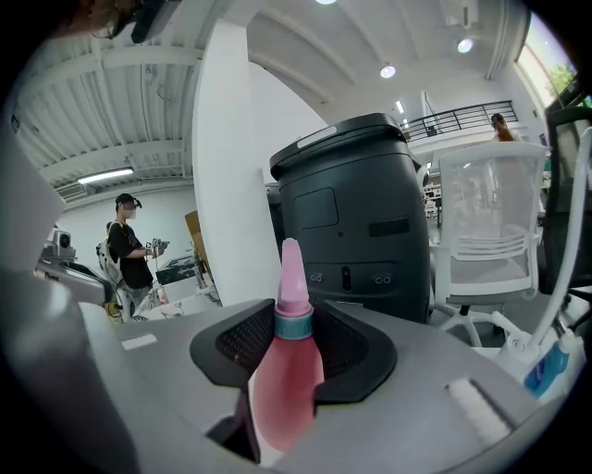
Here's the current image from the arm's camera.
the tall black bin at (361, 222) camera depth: 40 centimetres
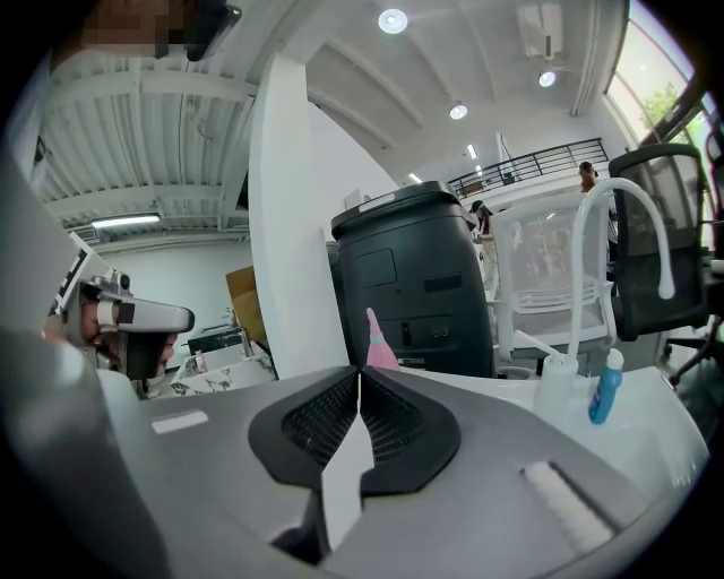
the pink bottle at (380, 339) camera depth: 38 centimetres
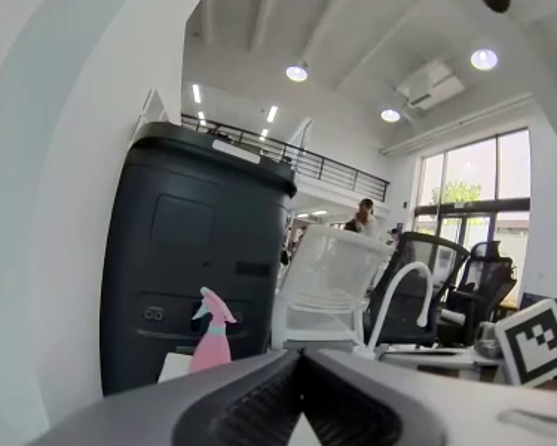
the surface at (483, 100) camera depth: 335 centimetres
